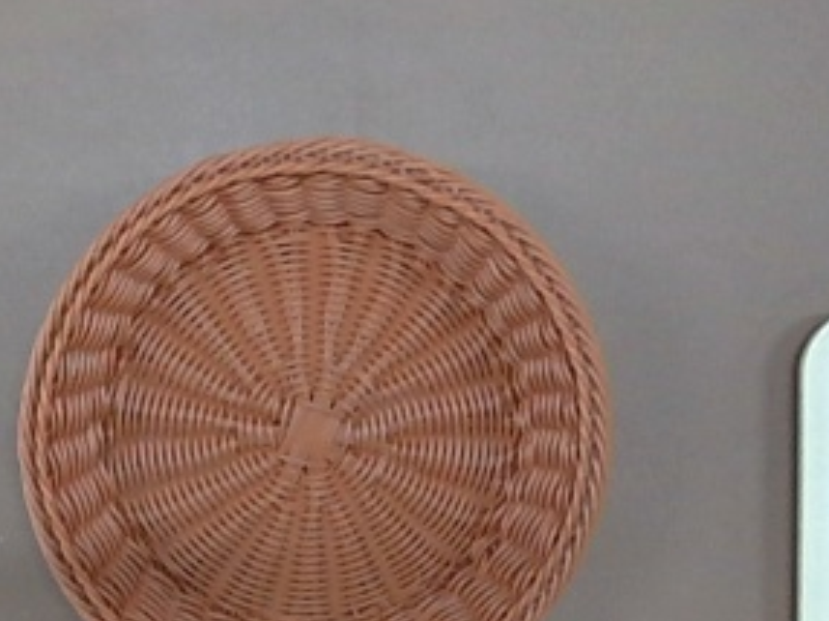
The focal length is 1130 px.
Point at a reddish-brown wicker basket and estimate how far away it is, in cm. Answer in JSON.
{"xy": [314, 410], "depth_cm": 60.1}
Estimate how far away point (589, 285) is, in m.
0.607
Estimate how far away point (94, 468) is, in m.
0.590
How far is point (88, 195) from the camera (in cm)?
59.5
